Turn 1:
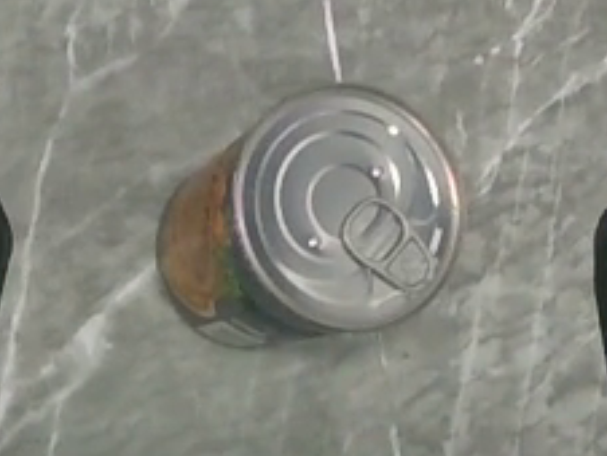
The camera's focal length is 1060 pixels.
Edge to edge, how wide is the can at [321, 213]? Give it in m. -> 0.069
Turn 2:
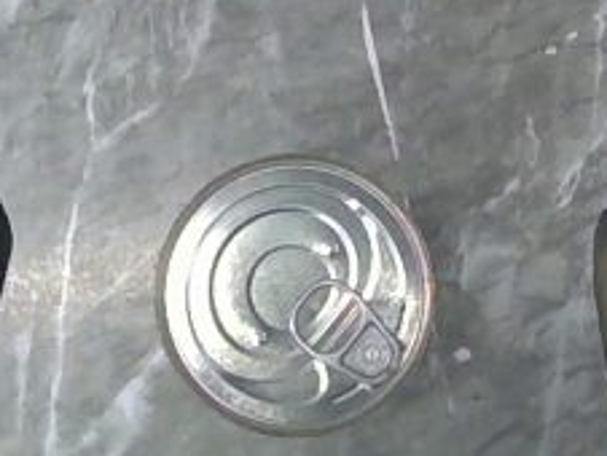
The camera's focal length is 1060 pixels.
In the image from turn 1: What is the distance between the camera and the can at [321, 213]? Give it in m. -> 0.308
